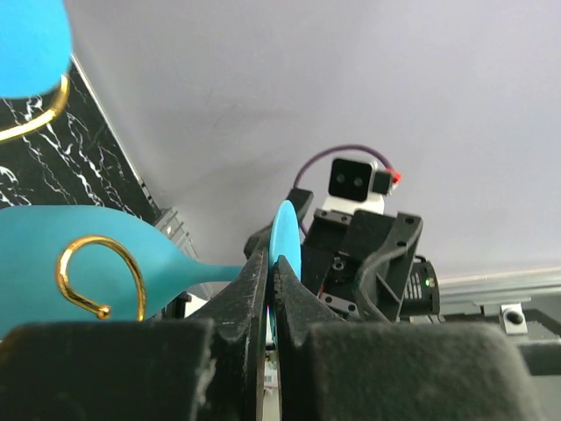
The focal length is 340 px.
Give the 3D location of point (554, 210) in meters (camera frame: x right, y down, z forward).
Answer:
(0.481, -0.005, 0.581)

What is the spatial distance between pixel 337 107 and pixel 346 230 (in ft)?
1.003

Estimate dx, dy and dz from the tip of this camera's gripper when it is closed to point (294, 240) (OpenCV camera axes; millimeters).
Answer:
(12, -4, 32)

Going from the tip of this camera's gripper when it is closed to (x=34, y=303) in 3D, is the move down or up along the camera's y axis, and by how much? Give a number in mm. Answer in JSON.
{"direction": "down", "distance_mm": 22}

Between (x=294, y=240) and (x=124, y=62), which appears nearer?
(x=294, y=240)

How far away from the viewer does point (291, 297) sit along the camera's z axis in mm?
91

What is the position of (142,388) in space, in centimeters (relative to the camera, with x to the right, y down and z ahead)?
(-1.1, 1.5, 2.9)

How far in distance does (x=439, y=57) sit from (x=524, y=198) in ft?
0.955

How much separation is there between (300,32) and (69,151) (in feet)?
1.310

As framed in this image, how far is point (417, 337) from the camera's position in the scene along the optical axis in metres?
0.032

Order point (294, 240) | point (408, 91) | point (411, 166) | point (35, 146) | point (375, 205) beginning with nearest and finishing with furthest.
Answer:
1. point (294, 240)
2. point (375, 205)
3. point (35, 146)
4. point (408, 91)
5. point (411, 166)

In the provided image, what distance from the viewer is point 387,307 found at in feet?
0.839

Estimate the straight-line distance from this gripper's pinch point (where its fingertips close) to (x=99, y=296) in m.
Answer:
0.082

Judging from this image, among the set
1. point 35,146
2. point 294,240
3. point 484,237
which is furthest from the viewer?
point 484,237

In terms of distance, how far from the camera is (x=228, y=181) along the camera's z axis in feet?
2.262

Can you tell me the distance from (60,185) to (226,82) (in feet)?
1.003

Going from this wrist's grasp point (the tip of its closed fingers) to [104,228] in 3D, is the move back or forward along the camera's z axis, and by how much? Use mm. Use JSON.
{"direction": "forward", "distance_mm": 27}

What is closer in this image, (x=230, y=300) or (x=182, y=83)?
(x=230, y=300)

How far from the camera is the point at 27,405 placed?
0.094 feet

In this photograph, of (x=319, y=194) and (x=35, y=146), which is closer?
(x=35, y=146)

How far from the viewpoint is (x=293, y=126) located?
595 mm

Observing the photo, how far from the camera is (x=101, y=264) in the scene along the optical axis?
0.528ft

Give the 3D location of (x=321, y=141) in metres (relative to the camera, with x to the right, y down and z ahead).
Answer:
(0.082, -0.125, 0.601)

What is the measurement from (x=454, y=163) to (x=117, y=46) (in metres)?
0.611

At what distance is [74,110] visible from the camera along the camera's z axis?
1.810 feet

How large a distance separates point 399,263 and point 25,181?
48.0 cm

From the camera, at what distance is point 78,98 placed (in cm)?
56.4
